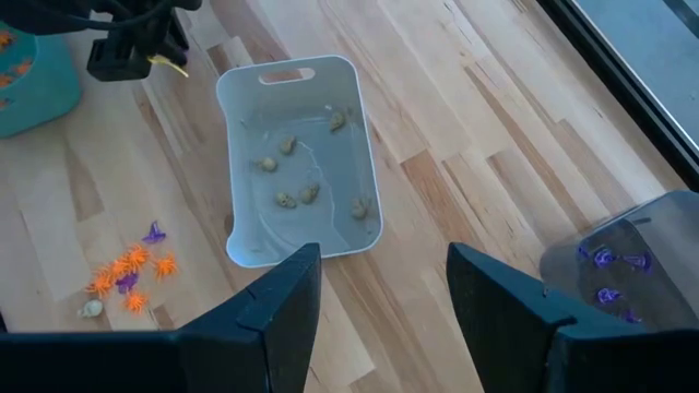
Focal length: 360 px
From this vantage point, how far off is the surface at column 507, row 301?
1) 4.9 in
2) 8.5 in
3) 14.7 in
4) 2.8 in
4)
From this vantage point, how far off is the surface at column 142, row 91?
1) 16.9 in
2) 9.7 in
1)
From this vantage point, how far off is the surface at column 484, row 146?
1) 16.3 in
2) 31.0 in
1)
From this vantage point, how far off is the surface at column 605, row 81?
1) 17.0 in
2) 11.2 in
1)
